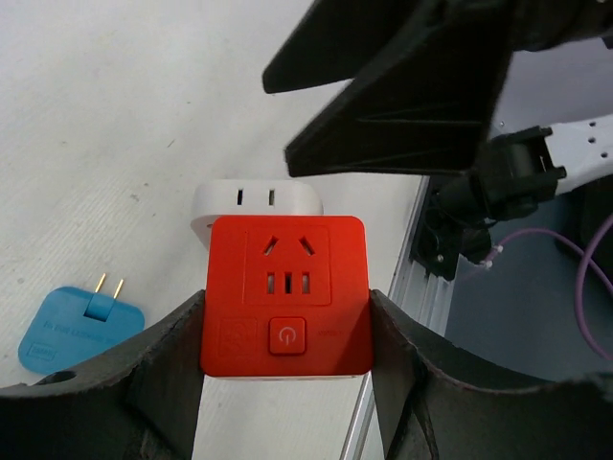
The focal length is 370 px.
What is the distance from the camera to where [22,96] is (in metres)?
0.28

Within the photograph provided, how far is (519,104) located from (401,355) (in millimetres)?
719

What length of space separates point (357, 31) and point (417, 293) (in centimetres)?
31.2

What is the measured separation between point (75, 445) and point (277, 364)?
7.4 centimetres

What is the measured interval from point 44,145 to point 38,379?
168 mm

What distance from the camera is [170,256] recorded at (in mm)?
305

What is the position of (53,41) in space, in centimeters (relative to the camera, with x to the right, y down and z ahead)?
(-21.6, -15.9, 30.7)

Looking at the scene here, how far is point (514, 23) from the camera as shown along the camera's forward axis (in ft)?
0.38

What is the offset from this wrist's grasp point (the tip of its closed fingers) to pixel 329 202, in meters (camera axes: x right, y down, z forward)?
(0.027, -0.058, 0.266)

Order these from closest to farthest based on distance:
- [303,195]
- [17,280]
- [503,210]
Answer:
[303,195]
[17,280]
[503,210]

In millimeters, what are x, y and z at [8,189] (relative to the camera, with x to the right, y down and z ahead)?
(-214, -31, 259)

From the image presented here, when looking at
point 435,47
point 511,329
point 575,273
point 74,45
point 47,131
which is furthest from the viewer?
point 575,273

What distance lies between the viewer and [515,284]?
0.55m

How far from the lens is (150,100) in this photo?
1.106 feet

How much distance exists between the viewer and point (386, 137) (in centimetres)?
15.3

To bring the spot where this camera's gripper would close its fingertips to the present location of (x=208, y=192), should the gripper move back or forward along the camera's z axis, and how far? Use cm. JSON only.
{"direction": "forward", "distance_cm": 1.9}

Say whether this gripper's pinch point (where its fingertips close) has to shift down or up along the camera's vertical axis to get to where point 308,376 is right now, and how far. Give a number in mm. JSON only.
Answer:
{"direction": "down", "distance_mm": 23}

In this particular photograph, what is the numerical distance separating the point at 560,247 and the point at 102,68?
73.2cm

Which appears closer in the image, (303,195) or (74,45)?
(303,195)

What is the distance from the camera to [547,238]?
2.114ft

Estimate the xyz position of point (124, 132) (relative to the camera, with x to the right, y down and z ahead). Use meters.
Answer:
(-0.160, -0.085, 0.316)

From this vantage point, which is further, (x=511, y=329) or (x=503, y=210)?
(x=511, y=329)

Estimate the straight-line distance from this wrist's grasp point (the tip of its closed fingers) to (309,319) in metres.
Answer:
0.02

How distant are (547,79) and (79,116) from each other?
680 mm

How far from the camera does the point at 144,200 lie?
307 mm

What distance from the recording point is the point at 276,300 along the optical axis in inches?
5.25

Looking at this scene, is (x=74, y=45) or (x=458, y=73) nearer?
(x=458, y=73)
